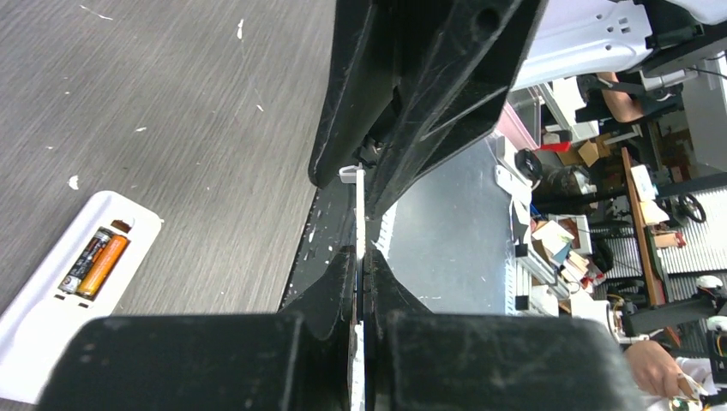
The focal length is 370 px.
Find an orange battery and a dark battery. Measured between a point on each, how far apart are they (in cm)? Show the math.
Orange battery: pixel (92, 282), depth ≈ 23.8 cm
Dark battery: pixel (102, 237), depth ≈ 24.8 cm
Offset in the image plane ≈ 2.9 cm
Depth offset = 24.8 - 23.8 = 1.0 cm
Distance = √(offset in the image plane² + depth offset²) = √(2.9² + 1.0²) = 3.1 cm
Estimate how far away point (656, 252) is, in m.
2.595
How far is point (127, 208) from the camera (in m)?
0.263
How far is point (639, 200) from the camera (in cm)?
262.9
